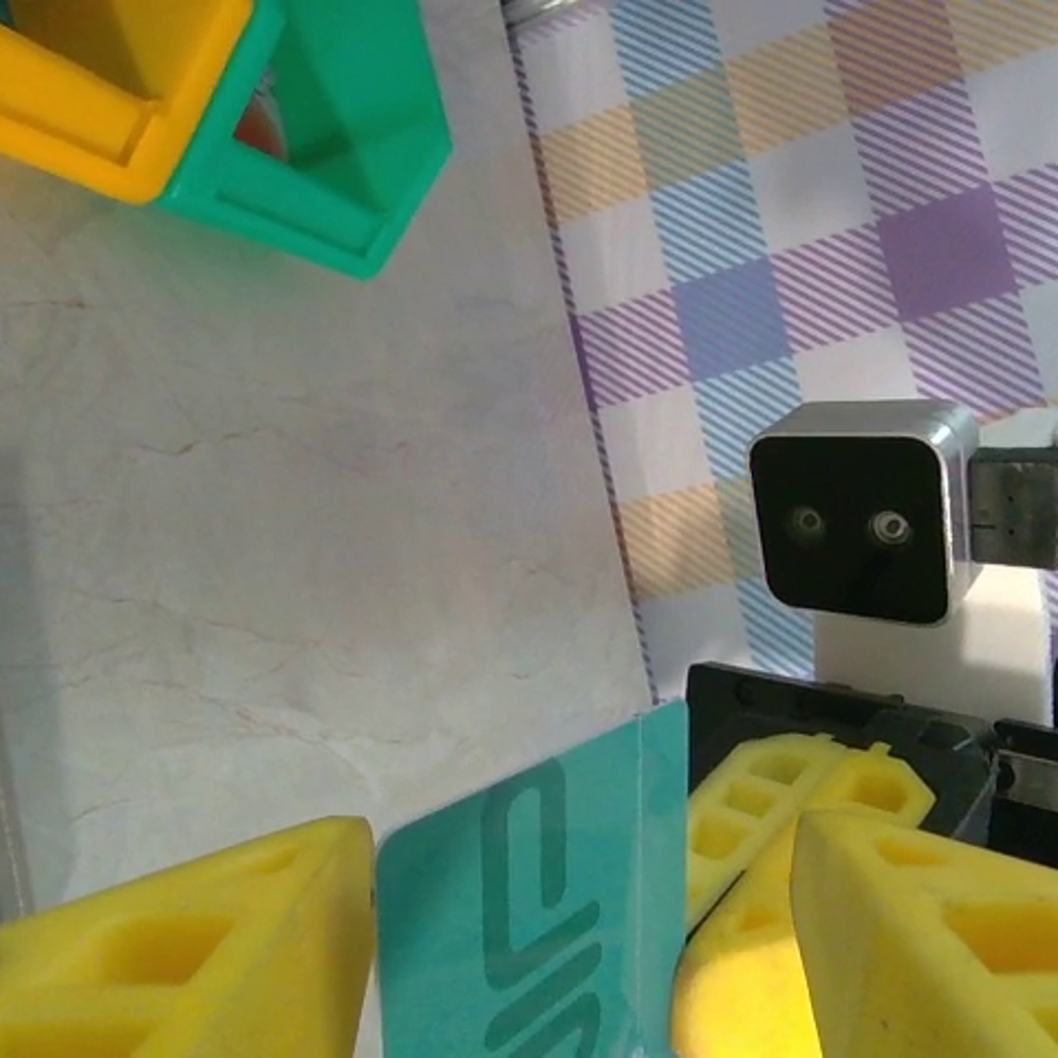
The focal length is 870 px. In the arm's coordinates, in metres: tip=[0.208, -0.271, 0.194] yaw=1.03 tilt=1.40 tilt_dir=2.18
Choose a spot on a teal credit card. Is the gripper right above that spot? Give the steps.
Teal credit card: pixel (532, 902)
Spot straight below the gripper: (534, 866)
Gap right in the picture ≈ 0.004 m
Gap up in the picture ≈ -0.002 m
Picture right, in the arm's axes = (cos(yaw), sin(yaw)) = (cos(1.03), sin(1.03)) = (0.515, 0.857)
Picture up, in the arm's axes = (-sin(yaw), cos(yaw)) = (-0.857, 0.515)
Move = gap right × picture right + gap up × picture up = 0.004 × (0.515, 0.857) + (-0.002) × (-0.857, 0.515) = (0.004, 0.002) m
New position = tip + move = (0.208, -0.271) + (0.004, 0.002) = (0.212, -0.269) m
Length of the move = √(0.004² + 0.002²) = 0.004 m
Lined up (within 0.02 m)? 0.004 < 0.02, so yes
